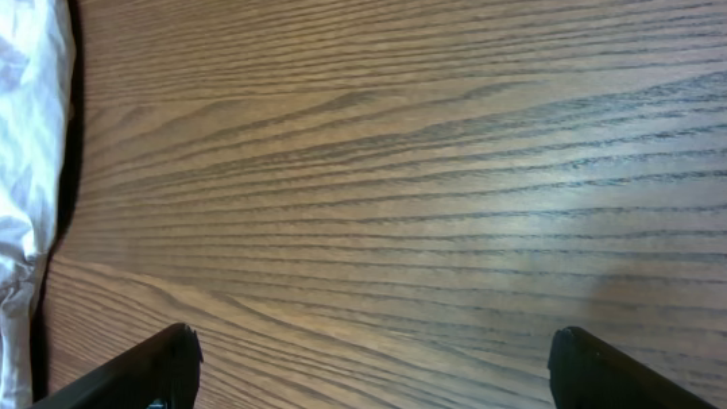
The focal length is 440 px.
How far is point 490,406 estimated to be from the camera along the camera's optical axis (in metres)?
0.191

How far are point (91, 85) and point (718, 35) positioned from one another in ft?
1.325

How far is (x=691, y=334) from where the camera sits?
15.7 cm

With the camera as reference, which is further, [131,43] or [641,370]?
[131,43]

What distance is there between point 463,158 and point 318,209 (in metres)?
0.083

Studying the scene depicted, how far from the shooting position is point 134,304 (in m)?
0.311

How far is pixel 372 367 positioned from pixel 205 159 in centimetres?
16.5

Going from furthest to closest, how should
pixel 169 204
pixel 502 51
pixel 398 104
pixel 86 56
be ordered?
pixel 86 56
pixel 169 204
pixel 398 104
pixel 502 51

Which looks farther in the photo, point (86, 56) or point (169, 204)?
point (86, 56)

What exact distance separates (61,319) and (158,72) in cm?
21.2

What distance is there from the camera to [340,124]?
234 millimetres

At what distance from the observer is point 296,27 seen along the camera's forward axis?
0.826ft

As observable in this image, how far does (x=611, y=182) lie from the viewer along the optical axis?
0.171 meters

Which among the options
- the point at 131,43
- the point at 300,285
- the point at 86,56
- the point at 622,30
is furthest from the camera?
the point at 86,56

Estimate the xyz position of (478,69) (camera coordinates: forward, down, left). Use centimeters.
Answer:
(19.9, -6.2, -5.3)

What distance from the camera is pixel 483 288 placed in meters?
0.194

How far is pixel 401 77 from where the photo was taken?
8.57 inches

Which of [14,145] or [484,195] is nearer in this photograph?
[484,195]

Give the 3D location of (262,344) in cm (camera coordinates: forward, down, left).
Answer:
(25.4, 8.0, 5.7)

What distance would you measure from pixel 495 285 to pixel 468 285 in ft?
0.039

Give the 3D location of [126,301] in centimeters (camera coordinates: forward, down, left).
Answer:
(31.6, 6.9, 16.8)

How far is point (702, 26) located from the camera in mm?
157

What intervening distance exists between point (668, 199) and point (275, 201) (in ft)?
0.621
